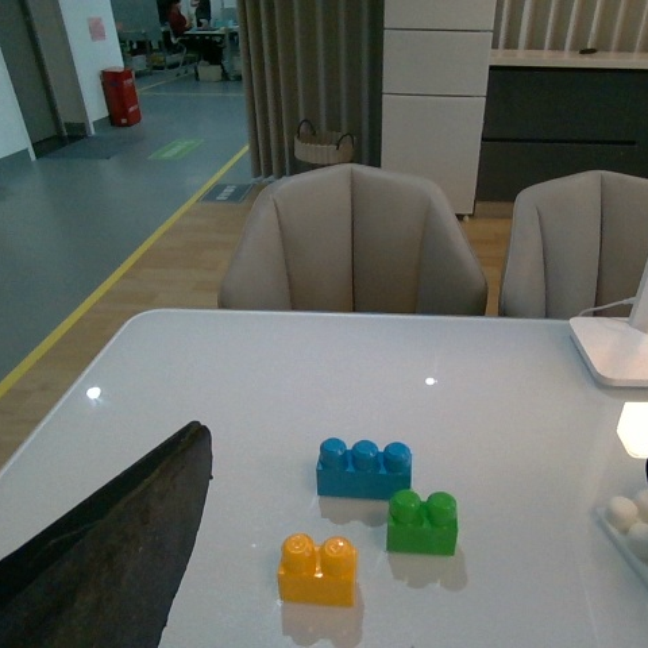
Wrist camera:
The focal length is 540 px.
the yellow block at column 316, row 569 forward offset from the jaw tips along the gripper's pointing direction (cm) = 19.8
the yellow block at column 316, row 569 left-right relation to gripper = left
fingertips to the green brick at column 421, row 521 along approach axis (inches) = 9.8
